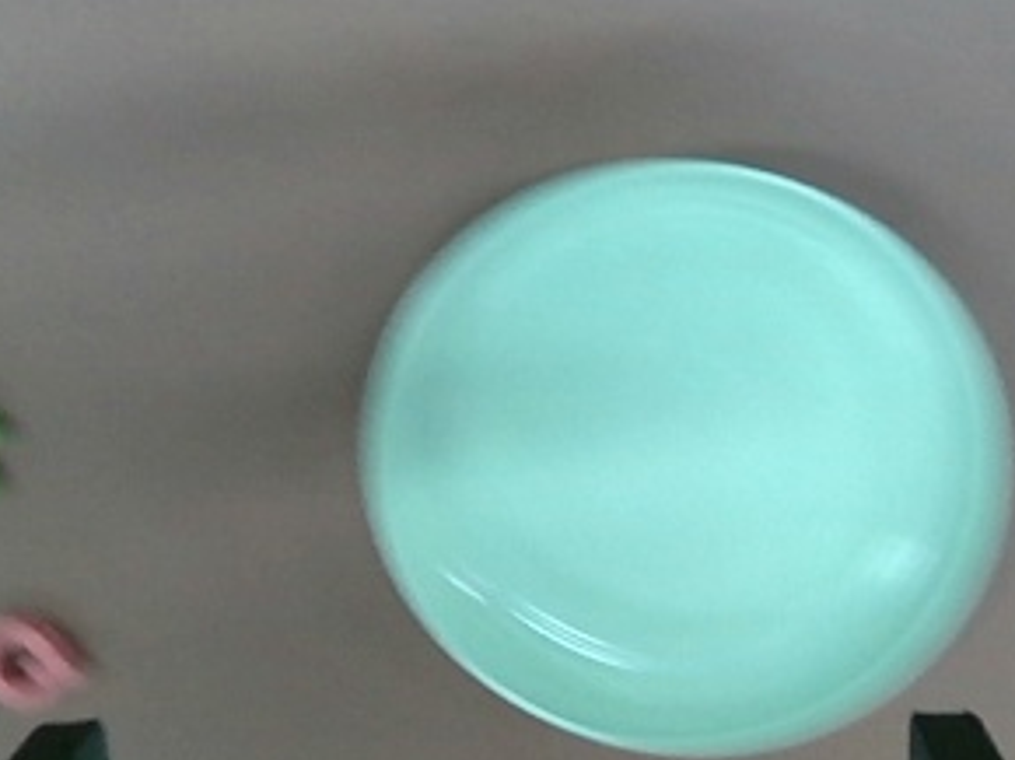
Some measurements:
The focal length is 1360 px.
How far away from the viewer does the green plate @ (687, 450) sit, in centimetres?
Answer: Around 44.9 centimetres.
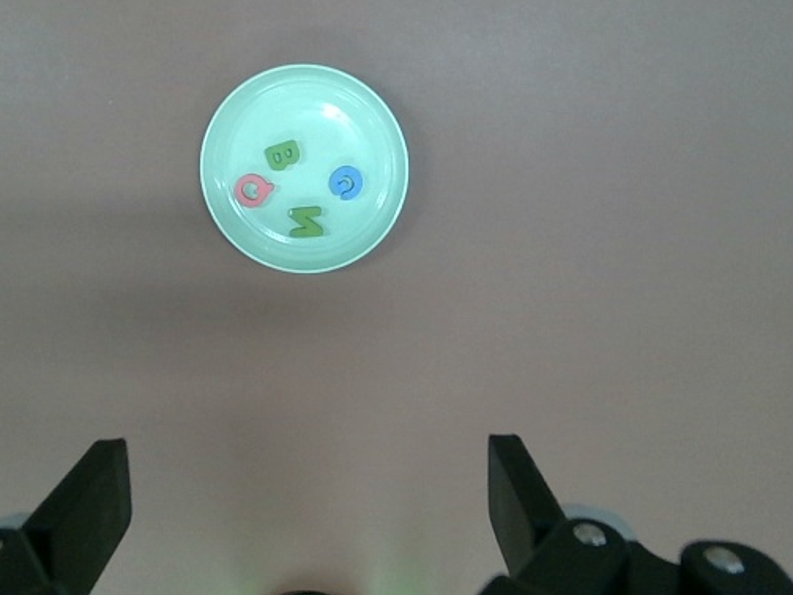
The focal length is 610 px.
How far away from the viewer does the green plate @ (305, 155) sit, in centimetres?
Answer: Around 59.9 centimetres.
